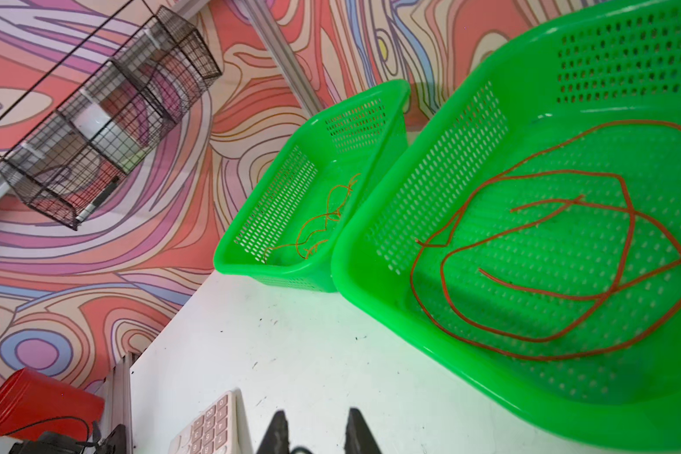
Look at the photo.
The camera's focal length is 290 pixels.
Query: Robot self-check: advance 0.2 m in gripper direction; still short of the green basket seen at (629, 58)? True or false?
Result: true
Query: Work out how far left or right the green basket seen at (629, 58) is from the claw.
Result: right by 317 mm
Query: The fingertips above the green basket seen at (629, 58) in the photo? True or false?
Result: false
